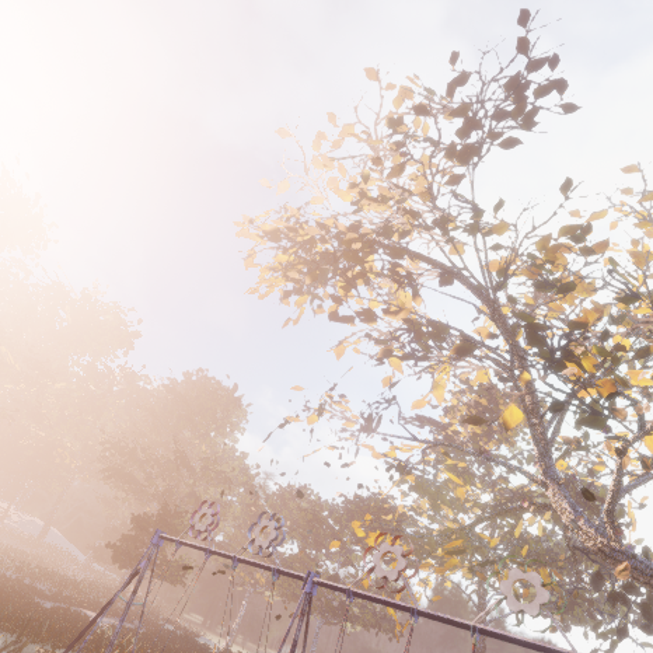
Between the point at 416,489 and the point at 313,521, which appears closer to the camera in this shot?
the point at 416,489

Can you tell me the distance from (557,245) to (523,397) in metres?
6.45

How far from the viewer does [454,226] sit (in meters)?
21.0

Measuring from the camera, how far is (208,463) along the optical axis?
151ft

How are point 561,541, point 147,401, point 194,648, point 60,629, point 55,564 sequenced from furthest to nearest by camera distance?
point 147,401 > point 55,564 > point 561,541 > point 194,648 > point 60,629

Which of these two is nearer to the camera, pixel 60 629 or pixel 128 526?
pixel 60 629

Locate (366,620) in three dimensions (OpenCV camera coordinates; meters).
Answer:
(3.99, 29.96, 43.65)

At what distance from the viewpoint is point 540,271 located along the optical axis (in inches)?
689

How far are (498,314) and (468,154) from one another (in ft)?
24.3

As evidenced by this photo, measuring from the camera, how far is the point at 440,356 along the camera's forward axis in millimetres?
20797

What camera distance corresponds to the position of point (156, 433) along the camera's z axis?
5342 cm

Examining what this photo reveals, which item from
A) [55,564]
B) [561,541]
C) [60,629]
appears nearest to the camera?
[60,629]

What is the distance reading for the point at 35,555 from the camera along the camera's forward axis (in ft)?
161

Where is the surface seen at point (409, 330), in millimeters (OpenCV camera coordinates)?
(4076, 303, 23109)

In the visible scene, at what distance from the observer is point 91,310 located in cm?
6200

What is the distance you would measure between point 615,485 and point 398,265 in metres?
11.4

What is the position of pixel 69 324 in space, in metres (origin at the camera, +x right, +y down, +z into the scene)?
(-37.13, -0.16, 61.49)

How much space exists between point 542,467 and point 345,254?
12464 millimetres

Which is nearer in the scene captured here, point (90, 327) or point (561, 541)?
point (561, 541)

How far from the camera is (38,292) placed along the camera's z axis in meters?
57.6

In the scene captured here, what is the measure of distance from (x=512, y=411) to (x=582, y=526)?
5.02m

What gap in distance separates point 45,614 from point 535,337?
25.9m

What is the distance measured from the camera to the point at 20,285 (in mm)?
57984
